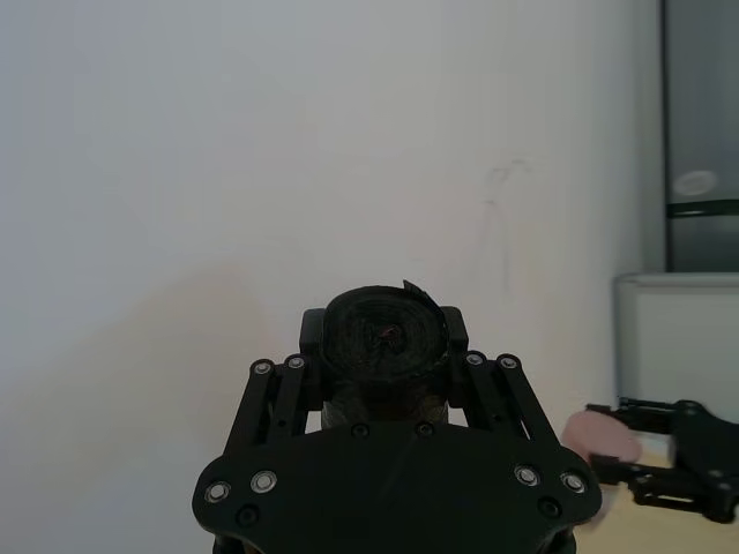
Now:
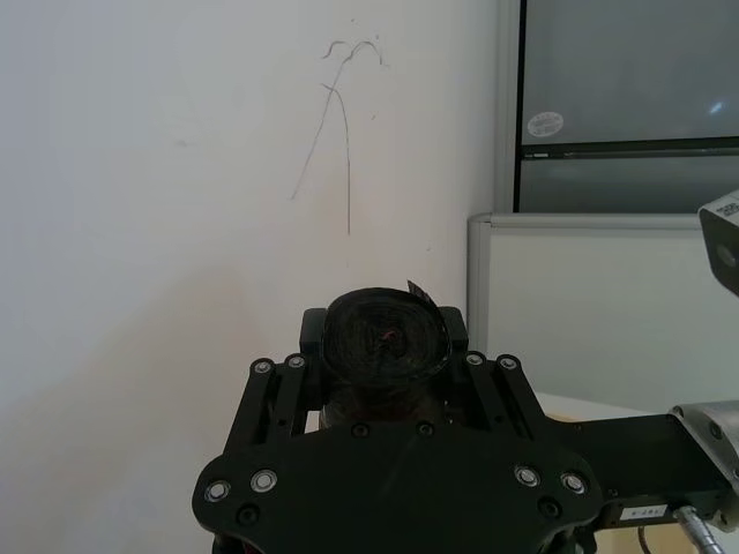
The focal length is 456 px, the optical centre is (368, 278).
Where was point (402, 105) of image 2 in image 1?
[541, 207]
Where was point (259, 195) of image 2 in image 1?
[444, 297]
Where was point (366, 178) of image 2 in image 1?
[514, 270]
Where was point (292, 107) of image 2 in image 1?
[463, 237]
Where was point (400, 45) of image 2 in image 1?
[536, 165]
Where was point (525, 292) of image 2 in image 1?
[677, 354]
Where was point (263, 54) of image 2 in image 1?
[446, 211]
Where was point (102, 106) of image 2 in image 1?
[374, 266]
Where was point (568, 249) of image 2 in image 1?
[722, 313]
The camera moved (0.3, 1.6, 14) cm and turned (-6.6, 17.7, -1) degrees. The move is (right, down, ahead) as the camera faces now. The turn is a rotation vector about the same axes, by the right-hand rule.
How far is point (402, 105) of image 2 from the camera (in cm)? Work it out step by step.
Match in image 1: (541, 207)
Lens distortion: small
Corrected for the turn = (541, 207) rotated by (6.6, -17.7, 1) degrees = (396, 160)
Shift in y = 160 - 105 = 55 px
Pixels from centre = 160 - 278 = -118 px
Depth = (focal length * move down - pixels from centre * move ahead) / shift = (456 * 1.6 - (-118) * 14) / 55 = (729.6 - (-1652)) / 55 = 2381.6 / 55 = 43.3 cm
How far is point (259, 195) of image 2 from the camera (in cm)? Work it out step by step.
Match in image 1: (444, 297)
Lens distortion: small
Corrected for the turn = (444, 297) rotated by (6.6, -17.7, 1) degrees = (302, 244)
Shift in y = 244 - 195 = 49 px
Pixels from centre = 244 - 278 = -34 px
Depth = (focal length * move down - pixels from centre * move ahead) / shift = (456 * 1.6 - (-34) * 14) / 49 = (729.6 - (-476)) / 49 = 1205.6 / 49 = 24.6 cm
